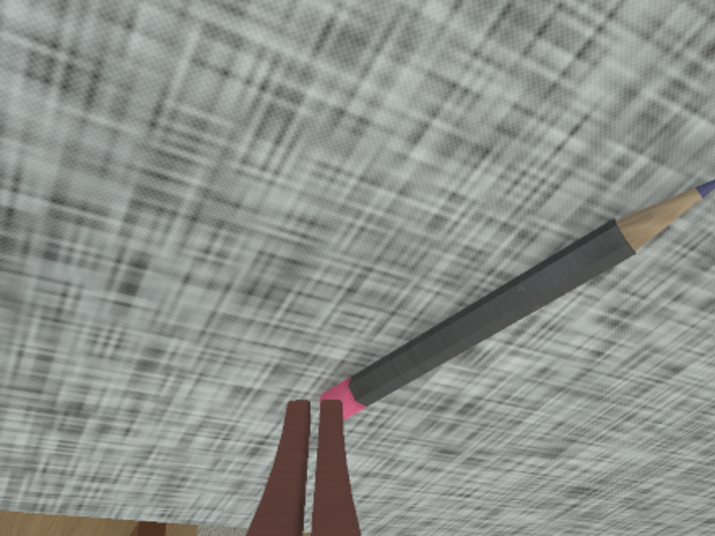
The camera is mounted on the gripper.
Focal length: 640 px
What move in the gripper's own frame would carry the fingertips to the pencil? 5.3cm right, 1.5cm up and 2.5cm forward
